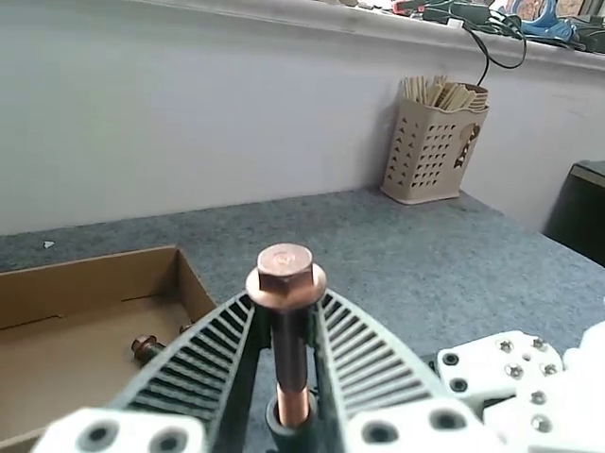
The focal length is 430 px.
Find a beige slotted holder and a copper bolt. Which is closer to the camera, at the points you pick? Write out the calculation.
Beige slotted holder: pixel (433, 139), depth ≈ 62.6 cm
Copper bolt: pixel (286, 283), depth ≈ 10.4 cm
Compare the depths: 10.4 < 62.6
Closer: copper bolt
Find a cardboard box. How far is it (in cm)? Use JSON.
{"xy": [72, 316], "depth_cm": 36.1}
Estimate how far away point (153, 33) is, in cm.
43.1
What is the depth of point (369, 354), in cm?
9.5
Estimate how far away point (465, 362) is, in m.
0.145
